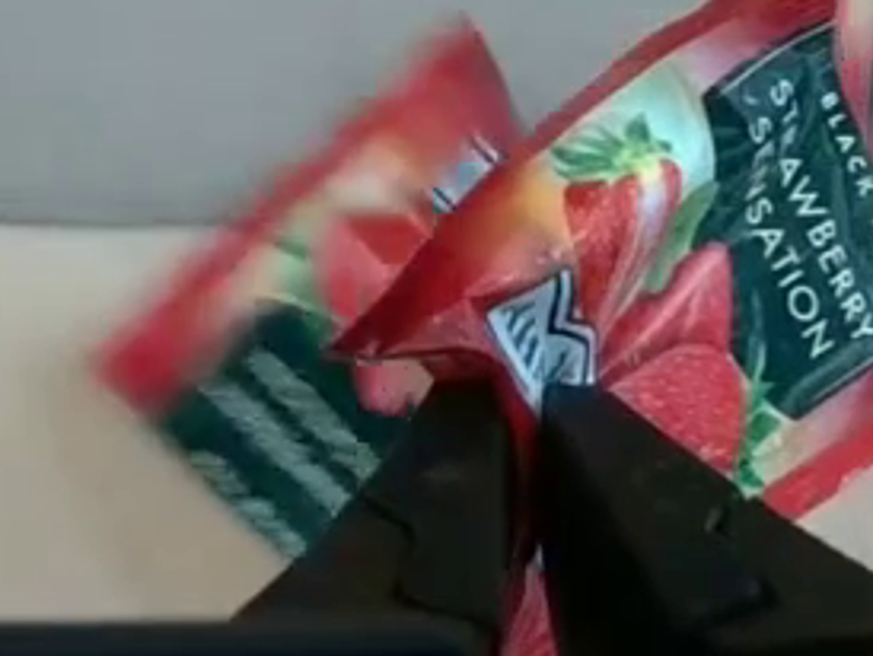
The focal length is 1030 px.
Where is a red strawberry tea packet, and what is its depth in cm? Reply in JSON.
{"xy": [275, 415], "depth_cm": 14.7}
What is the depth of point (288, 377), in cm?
14.7
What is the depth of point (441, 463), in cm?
8.1
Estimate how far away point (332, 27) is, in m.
0.159
